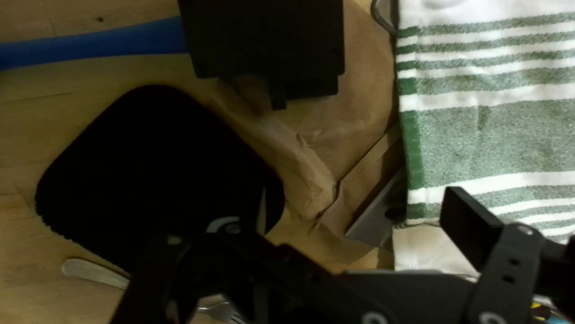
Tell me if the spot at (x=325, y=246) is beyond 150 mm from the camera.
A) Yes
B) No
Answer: A)
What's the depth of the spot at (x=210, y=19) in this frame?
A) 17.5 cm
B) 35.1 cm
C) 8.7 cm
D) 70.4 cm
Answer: A)
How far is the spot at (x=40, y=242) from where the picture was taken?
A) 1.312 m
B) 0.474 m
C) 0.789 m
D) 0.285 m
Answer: D)
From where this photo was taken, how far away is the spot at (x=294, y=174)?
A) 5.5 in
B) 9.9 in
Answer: B)
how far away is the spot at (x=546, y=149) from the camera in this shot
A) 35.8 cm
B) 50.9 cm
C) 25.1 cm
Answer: C)
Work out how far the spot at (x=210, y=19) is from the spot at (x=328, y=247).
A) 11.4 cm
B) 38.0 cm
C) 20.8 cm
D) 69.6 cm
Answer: C)
